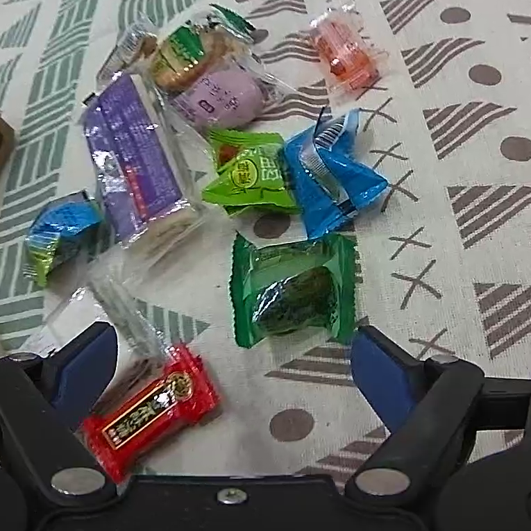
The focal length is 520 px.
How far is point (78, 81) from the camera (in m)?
0.363
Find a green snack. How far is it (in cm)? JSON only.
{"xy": [300, 284], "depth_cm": 19.0}
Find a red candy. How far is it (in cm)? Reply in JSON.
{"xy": [180, 397], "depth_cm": 20.9}
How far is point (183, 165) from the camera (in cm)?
25.2
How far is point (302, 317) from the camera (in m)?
0.194
